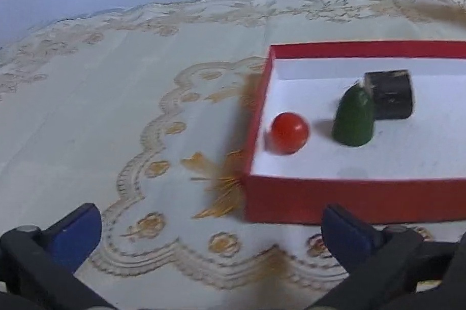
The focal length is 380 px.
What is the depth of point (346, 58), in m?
0.33
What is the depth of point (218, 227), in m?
0.20
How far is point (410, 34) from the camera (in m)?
0.42
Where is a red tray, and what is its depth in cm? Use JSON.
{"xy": [435, 165], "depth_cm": 21.5}
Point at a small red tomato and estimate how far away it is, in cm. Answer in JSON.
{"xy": [288, 128], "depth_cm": 24.4}
